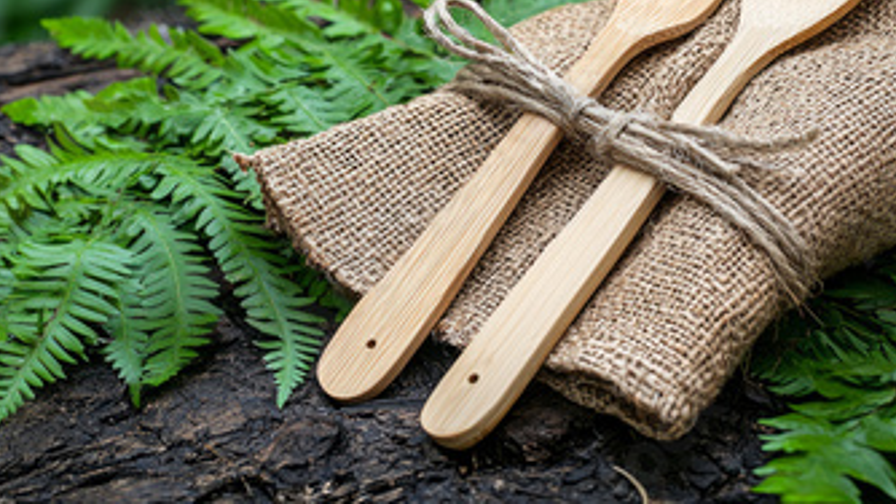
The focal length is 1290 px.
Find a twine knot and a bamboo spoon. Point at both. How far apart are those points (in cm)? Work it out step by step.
Twine knot: at (631, 135), depth: about 29.6 cm
Bamboo spoon: at (771, 22), depth: about 32.3 cm
Gap in the image plane: about 4.7 cm
Depth gap = 32.3 - 29.6 = 2.7 cm
Distance = sqrt(gap in the image plane^2 + depth gap^2) = sqrt(4.7^2 + 2.7^2) = 5.4 cm
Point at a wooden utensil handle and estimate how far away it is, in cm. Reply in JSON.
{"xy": [567, 274], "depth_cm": 27.9}
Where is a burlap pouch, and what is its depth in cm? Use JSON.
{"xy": [843, 191], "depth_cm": 28.7}
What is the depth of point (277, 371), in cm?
29.6
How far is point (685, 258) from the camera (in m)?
0.28
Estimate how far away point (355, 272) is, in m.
0.30
